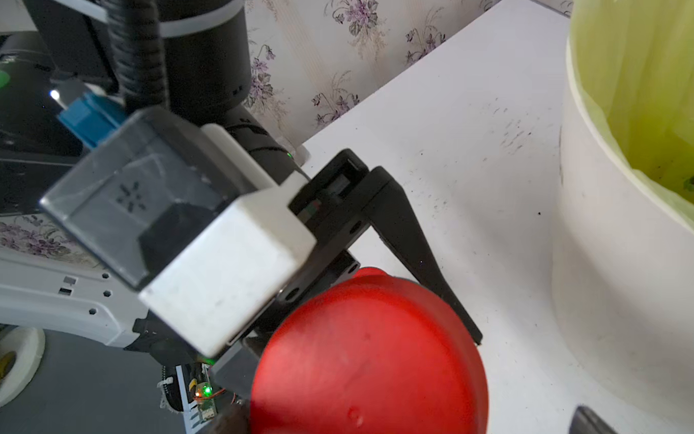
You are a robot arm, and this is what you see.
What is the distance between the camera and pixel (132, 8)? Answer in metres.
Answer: ~0.091 m
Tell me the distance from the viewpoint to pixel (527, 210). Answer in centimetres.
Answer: ~43.3 cm
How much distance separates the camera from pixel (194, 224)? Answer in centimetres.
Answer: ~8.4 cm
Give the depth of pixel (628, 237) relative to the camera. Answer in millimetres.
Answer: ~131 mm
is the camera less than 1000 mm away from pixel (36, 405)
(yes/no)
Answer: yes
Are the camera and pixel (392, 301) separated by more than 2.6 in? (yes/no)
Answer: yes
